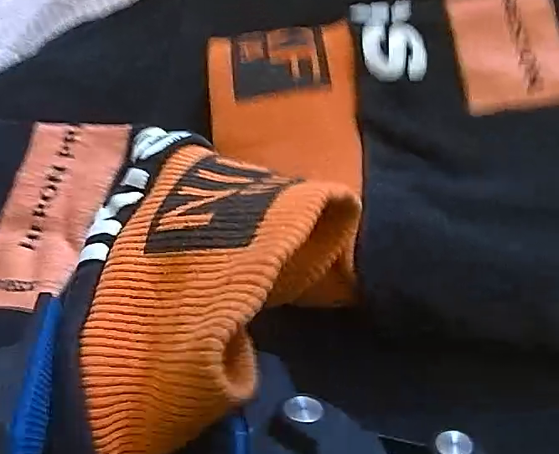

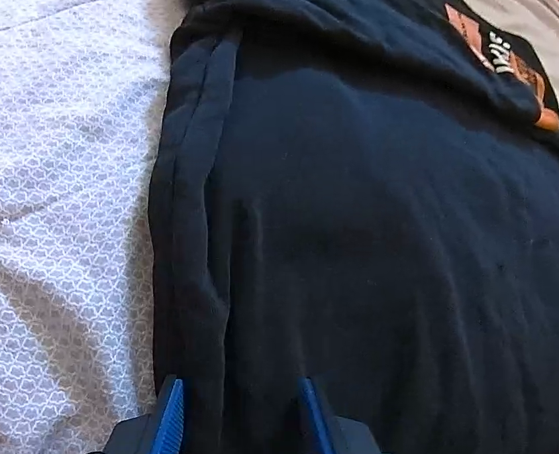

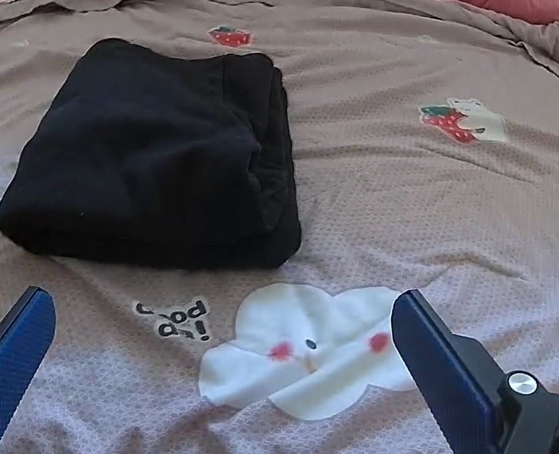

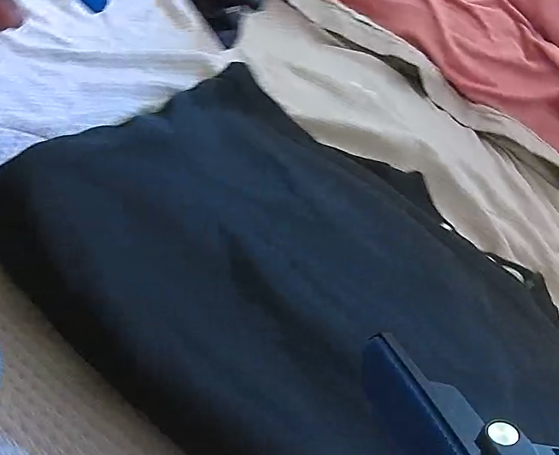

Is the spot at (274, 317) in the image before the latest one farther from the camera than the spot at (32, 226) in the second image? yes
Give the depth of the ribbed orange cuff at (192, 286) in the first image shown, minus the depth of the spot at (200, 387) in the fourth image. -3.6 cm
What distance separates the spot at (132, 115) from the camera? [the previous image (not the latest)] 27.5 cm
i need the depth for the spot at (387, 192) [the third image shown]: 32.9 cm
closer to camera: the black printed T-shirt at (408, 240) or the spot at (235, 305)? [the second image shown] the spot at (235, 305)
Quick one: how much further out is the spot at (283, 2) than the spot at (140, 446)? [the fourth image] 32.7 cm
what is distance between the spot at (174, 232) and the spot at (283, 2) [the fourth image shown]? 38.3 cm
